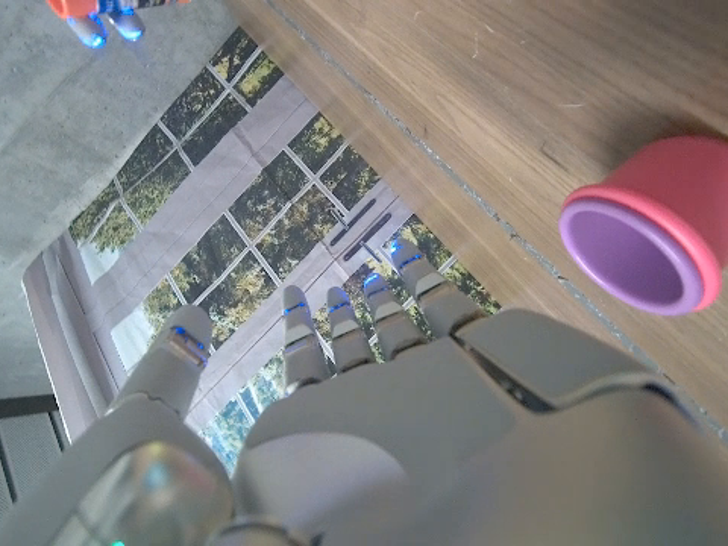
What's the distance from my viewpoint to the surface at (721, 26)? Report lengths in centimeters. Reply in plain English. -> Looking through the camera, the surface at (721, 26) is about 12.4cm away.
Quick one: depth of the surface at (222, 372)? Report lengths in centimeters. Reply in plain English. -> The estimated depth of the surface at (222, 372) from the camera is 68.5cm.
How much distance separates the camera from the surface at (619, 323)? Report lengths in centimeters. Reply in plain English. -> Measured from the camera, the surface at (619, 323) is 31.0cm away.
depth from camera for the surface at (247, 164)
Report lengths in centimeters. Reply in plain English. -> The surface at (247, 164) is at a depth of 79.9cm.
